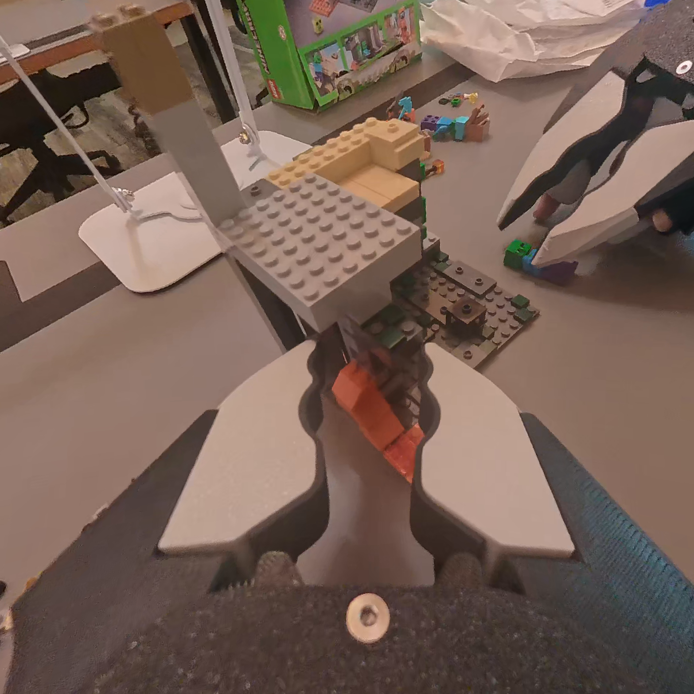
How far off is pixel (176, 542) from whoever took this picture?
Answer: 2.4 inches
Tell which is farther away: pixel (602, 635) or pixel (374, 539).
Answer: pixel (374, 539)
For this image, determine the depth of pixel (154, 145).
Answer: 57.0 inches
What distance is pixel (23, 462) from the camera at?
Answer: 8.6 inches
